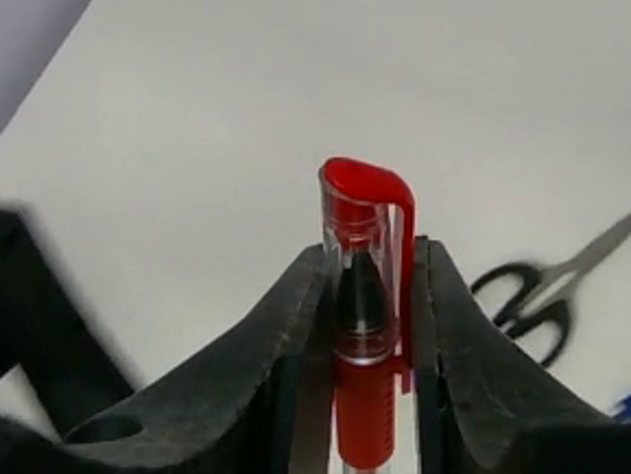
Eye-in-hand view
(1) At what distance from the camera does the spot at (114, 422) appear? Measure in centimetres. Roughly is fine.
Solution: 8 cm, roughly.
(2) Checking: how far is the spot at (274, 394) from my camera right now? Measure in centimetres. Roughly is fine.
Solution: Maybe 9 cm.
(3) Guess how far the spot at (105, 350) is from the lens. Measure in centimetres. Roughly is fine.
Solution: 27 cm from the camera.
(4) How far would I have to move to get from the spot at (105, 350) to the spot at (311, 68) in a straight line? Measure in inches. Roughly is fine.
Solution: Looks like 13 in.
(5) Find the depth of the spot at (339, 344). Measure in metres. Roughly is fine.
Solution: It's 0.13 m away.
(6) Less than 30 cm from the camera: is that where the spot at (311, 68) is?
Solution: No.
